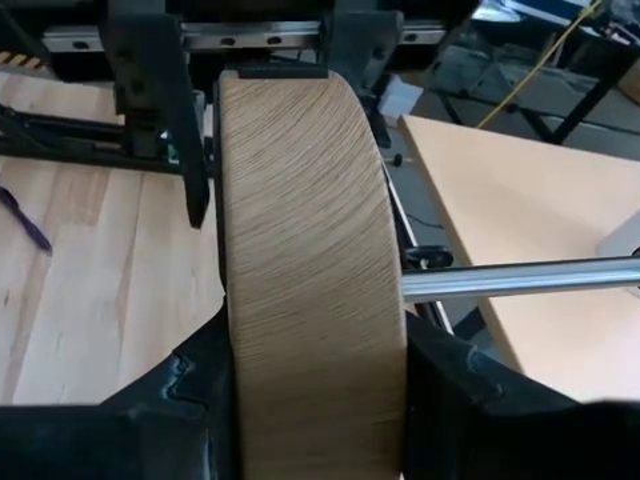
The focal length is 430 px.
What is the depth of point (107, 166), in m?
0.590
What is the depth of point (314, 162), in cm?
8.5
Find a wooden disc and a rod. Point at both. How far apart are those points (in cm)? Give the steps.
Wooden disc: at (312, 271), depth ≈ 7.9 cm
Rod: at (518, 279), depth ≈ 14.9 cm
Offset in the image plane ≈ 7.8 cm
Depth offset = 14.9 − 7.9 = 7.0 cm
Total distance = √(offset in the image plane² + depth offset²) = √(7.8² + 7.0²) = 10.5 cm
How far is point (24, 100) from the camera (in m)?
0.636
